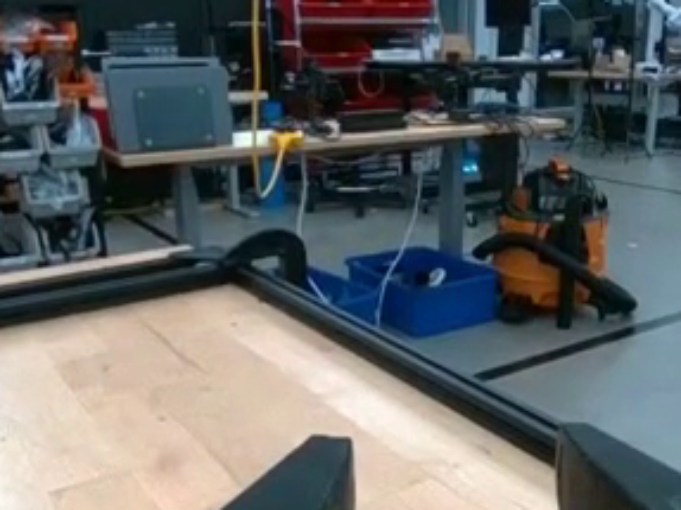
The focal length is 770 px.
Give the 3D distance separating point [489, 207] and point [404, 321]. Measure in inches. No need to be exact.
42 in

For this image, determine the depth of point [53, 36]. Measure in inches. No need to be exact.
85 in

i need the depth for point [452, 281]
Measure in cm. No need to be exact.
289 cm

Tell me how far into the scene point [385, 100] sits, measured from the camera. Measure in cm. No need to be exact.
347 cm

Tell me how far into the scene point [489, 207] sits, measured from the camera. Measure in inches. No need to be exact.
142 in

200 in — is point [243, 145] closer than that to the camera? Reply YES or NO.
YES

